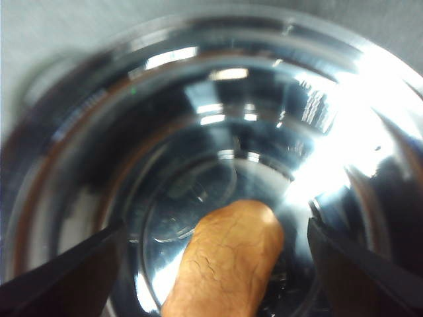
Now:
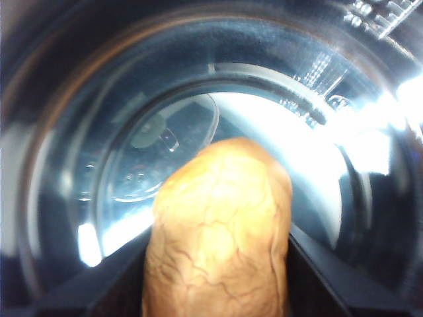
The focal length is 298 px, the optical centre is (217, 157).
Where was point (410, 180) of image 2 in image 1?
[350, 223]
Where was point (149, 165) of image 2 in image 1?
[180, 211]
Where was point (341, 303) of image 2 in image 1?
on the gripper
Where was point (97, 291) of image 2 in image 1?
on the gripper
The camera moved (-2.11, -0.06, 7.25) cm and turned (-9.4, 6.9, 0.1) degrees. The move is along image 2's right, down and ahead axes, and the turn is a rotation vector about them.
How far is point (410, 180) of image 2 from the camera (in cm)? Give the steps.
Same point in image 1: (350, 223)
Lens distortion: small
Corrected for the turn = (350, 223) rotated by (9.4, -6.9, -0.1) degrees = (307, 171)
Parallax in x = 307 - 410 = -103 px
Pixels from centre = 307 - 217 = 90 px
Depth = (focal length * move right - pixels from centre * move ahead) / parallax = (298 * (-2.11) - 90 * 7.25) / (-103) = (-628.78 - 652.5) / (-103) = -1281.28 / (-103) = 12.4 cm
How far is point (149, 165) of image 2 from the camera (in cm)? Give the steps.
Same point in image 1: (180, 211)
Lens distortion: small
Corrected for the turn = (180, 211) rotated by (9.4, -6.9, -0.1) degrees = (144, 162)
Parallax in x = 144 - 149 = -5 px, too small to triangulate
Estimated depth ≈ 15.6 cm
